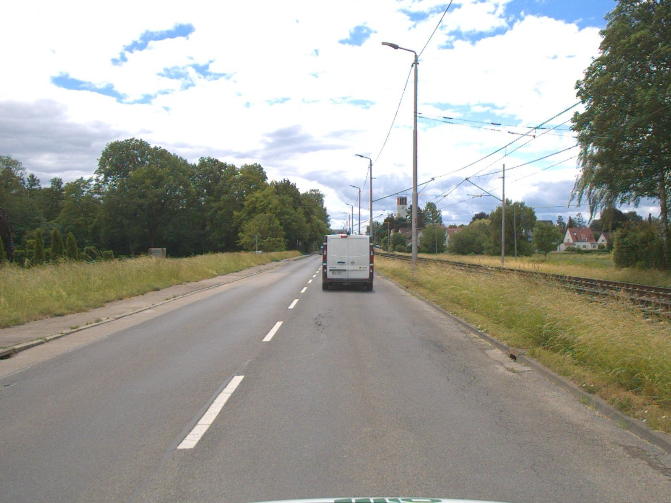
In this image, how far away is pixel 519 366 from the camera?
8.94 meters

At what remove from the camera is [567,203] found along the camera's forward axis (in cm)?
4875

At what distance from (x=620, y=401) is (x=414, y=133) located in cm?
2090

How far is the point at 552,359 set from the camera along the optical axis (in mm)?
8792

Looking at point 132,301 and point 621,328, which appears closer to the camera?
point 621,328

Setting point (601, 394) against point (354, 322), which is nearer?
point (601, 394)

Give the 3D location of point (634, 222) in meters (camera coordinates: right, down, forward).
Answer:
(21.56, -2.01, 48.27)

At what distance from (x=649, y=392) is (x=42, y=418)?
5.90 m

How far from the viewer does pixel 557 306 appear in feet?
30.0

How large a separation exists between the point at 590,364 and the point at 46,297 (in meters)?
12.7

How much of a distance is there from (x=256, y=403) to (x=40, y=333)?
7.45 metres

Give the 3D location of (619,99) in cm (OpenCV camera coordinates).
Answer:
(1682, -862, 3967)

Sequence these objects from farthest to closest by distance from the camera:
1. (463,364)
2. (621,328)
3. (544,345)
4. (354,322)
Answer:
(354,322), (544,345), (463,364), (621,328)

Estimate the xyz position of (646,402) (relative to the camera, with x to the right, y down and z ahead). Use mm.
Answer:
(2921, 1355, 6297)

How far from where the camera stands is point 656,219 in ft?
139

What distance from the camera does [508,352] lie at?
401 inches

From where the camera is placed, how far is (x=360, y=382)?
786cm

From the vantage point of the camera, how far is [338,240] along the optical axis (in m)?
23.4

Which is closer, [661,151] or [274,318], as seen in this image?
[274,318]

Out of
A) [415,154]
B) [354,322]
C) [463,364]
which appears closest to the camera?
[463,364]

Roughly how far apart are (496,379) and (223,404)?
3.39 m

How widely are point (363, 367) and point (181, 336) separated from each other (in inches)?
181

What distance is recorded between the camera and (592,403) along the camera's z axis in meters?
6.82
